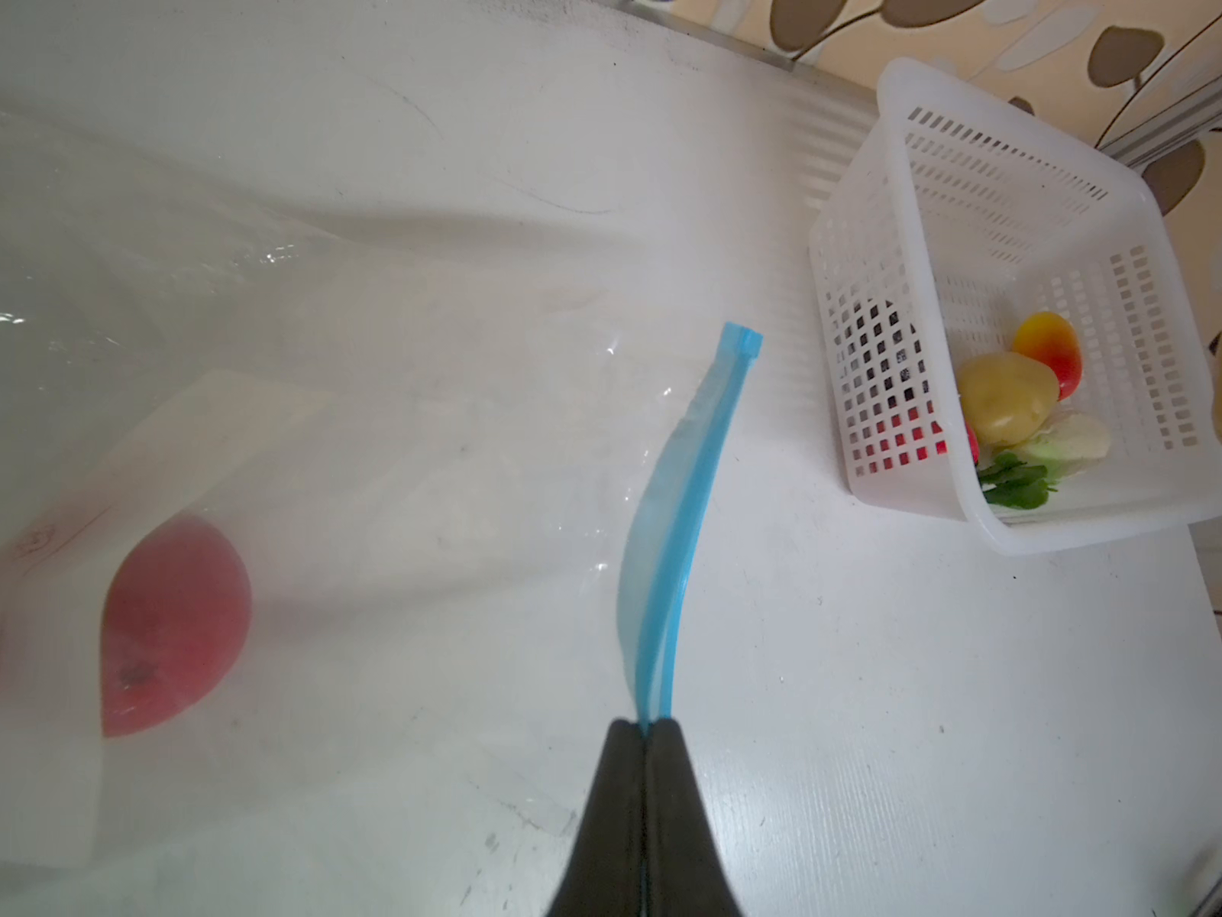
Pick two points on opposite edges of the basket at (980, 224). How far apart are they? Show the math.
True size: about 26.9 cm
Edge pixels: (965, 84), (1055, 549)
Apparent size = sqrt((1055 - 965)^2 + (549 - 84)^2) = 474 px
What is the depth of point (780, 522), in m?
0.320
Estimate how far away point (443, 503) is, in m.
0.235
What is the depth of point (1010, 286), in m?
0.494
